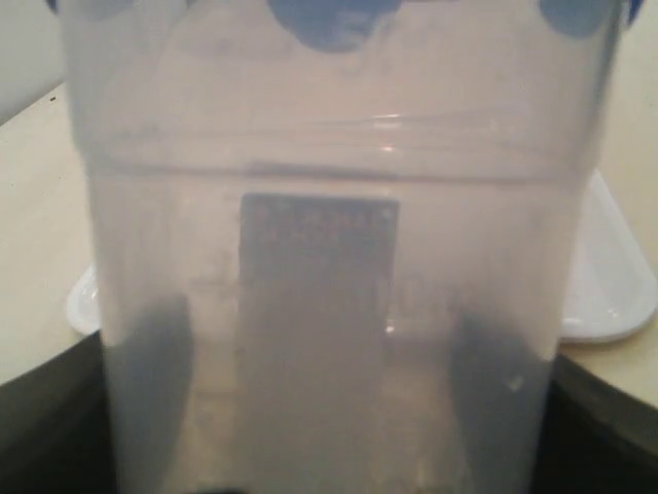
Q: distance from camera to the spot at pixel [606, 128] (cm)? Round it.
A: about 30 centimeters
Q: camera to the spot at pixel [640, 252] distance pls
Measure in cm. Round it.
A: about 21 centimeters
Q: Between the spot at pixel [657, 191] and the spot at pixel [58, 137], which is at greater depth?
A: the spot at pixel [58, 137]
